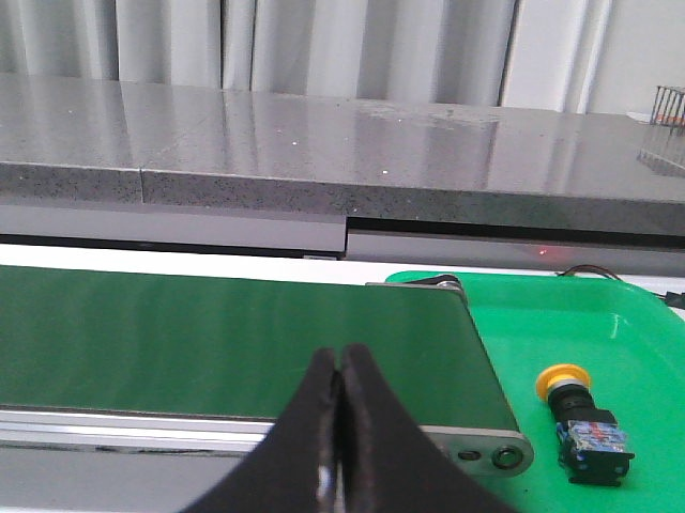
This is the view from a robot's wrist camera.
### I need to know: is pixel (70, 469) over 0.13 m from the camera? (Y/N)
Y.

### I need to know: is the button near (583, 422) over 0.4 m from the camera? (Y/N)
N.

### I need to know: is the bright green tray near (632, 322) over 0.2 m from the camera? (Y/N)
Y.

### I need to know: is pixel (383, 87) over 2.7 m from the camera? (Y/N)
N.

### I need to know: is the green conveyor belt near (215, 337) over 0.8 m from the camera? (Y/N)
N.

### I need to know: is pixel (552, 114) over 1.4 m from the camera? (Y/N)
N.

